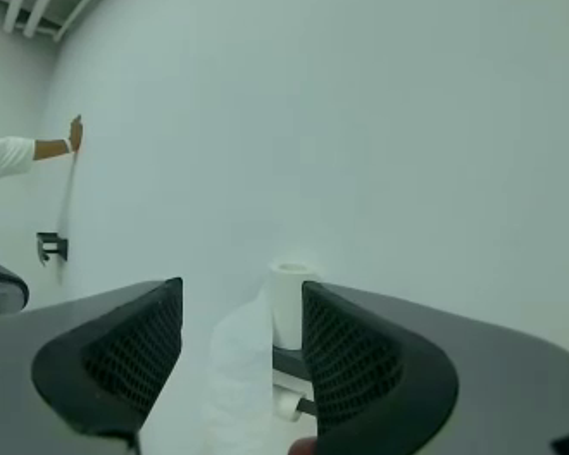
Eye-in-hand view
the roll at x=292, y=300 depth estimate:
34.6 cm.
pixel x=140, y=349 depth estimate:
8.3 cm.
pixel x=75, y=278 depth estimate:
83.4 cm.
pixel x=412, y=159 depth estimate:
31.5 cm.
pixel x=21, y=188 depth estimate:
134.1 cm.
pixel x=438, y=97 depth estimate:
29.1 cm.
